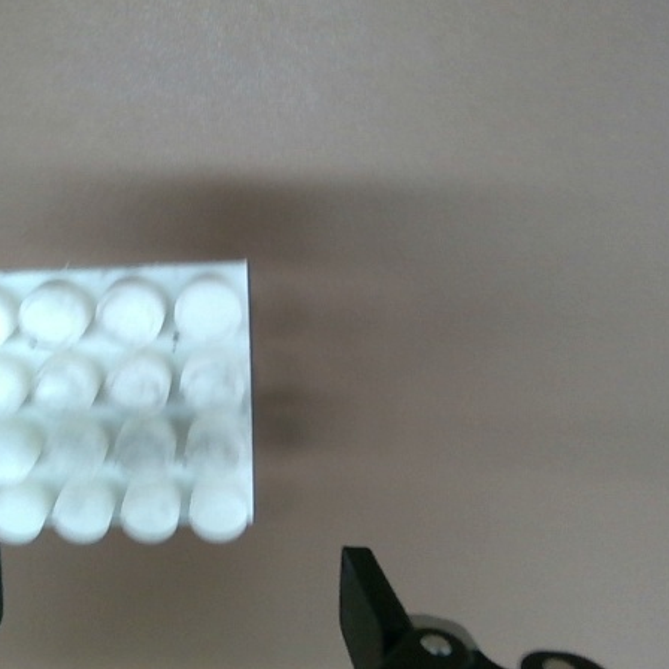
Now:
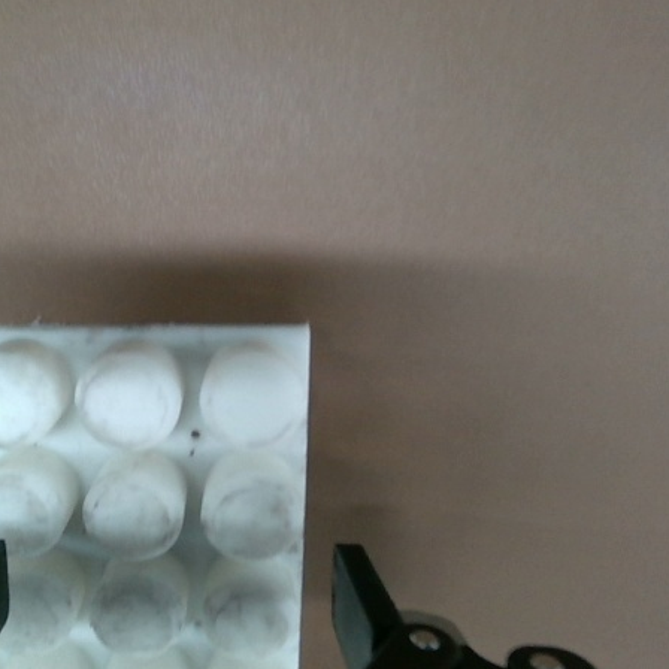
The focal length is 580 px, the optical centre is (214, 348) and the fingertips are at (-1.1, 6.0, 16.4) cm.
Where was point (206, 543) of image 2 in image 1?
[185, 408]
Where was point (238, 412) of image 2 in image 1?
[199, 320]
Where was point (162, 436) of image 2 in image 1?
[152, 338]
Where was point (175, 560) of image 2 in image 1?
[166, 420]
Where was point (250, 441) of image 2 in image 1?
[207, 339]
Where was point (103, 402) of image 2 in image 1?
[114, 318]
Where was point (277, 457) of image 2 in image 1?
[225, 349]
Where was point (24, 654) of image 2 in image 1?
[73, 482]
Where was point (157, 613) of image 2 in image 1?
[155, 453]
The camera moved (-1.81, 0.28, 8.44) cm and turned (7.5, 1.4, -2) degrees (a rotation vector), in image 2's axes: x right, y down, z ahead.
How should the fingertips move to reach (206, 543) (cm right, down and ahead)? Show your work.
Same point in image 1: (185, 408)
Lens distortion: small
Without the rotation = (185, 408) rotated by (-7.5, -1.4, 2) degrees = (166, 485)
Shift in y = 485 - 543 = -58 px
Pixels from centre = 485 - 348 = 137 px
Depth = (focal length × move down - pixels from centre × move ahead) / shift = (580 × 0.28 - 137 × 8.44) / (-58) = (162.4 - 1156.28) / (-58) = -993.88 / (-58) = 17.1 cm
Right of the camera = (x - centre x) × depth / focal length = (206 - 214) × 17.1 / 580 = -0.2 cm
Down from the camera = (y - centre y) × depth / focal length = (543 - 348) × 17.1 / 580 = 5.7 cm
Offset = (right, down, depth) - fingertips = (-0.2, 5.7, 17.1) - (-1.1, 6.0, 16.4) = (0.9, -0.3, 0.7) cm
Is that point where the fingertips would close? maybe
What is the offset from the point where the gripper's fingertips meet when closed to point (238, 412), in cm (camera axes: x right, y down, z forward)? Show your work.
Same point in image 1: (199, 320)
Lens distortion: small
Without the rotation = (199, 320) rotated by (-7.5, -1.4, 2) degrees = (184, 395)
Shift in x = 184 - 238 = -54 px
Pixels from centre = 184 - 214 = -30 px
Depth = (focal length × move right - pixels from centre × move ahead) / shift = (580 × (-1.81) - (-30) × 8.44) / (-54) = (-1049.8 - (-253.2)) / (-54) = -796.6 / (-54) = 14.8 cm
Right of the camera = (x - centre x) × depth / focal length = (238 - 214) × 14.8 / 580 = 0.6 cm
Down from the camera = (y - centre y) × depth / focal length = (412 - 348) × 14.8 / 580 = 1.6 cm
Offset = (right, down, depth) - fingertips = (0.6, 1.6, 14.8) - (-1.1, 6.0, 16.4) = (1.7, -4.4, -1.6) cm
Is that point where the fingertips would close? no
